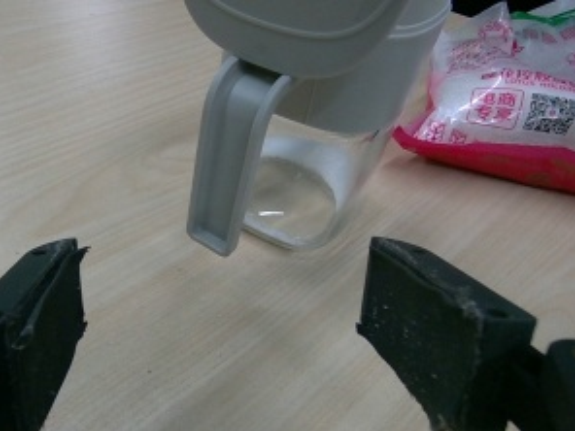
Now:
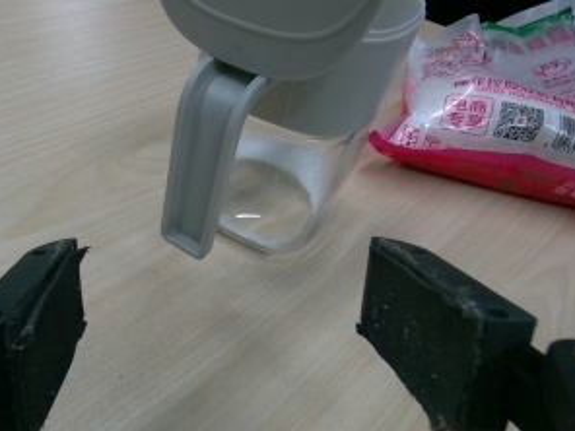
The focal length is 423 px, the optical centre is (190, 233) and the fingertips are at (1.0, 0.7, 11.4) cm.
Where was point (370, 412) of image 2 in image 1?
[398, 408]
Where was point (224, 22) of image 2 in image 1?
[248, 23]
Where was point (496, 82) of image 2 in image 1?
[525, 73]
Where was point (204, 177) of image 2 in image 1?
[231, 176]
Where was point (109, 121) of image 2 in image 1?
[133, 122]
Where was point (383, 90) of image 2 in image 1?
[408, 85]
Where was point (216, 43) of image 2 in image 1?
[240, 44]
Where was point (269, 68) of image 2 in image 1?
[293, 67]
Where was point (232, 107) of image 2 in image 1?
[257, 107]
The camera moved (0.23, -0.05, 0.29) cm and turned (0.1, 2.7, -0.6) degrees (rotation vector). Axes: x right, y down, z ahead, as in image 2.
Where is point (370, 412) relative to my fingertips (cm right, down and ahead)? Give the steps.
Match in image 1: (398, 408)
Lens distortion: small
Without the rotation = (398, 408) rotated by (-0.1, -2.7, 0.6) degrees = (372, 407)
Shift in y = 407 - 412 = -5 px, too small to triangulate
Depth ≈ 15.2 cm
Right of the camera = (x - centre x) * depth / focal length = (370 - 190) * 15.2 / 423 = 6.5 cm
Down from the camera = (y - centre y) * depth / focal length = (412 - 233) * 15.2 / 423 = 6.4 cm
From the fingertips = (right, down, depth) - fingertips = (6.5, 6.4, 15.2) - (1.0, 0.7, 11.4) = (5.5, 5.7, 3.8) cm
Would the fingertips close on that exact spot? no
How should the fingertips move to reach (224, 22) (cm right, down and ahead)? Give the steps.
Match in image 1: (248, 23)
Lens distortion: small
Without the rotation = (248, 23) rotated by (-0.1, -2.7, 0.6) degrees = (230, 26)
Shift in x = 230 - 224 = 6 px, too small to triangulate
Depth ≈ 12.1 cm
Right of the camera = (x - centre x) * depth / focal length = (224 - 190) * 12.1 / 423 = 1.0 cm
Down from the camera = (y - centre y) * depth / focal length = (22 - 233) * 12.1 / 423 = -6.0 cm
From the fingertips = (right, down, depth) - fingertips = (1.0, -6.0, 12.1) - (1.0, 0.7, 11.4) = (0.0, -6.7, 0.7) cm
Would the fingertips close on that exact spot? no
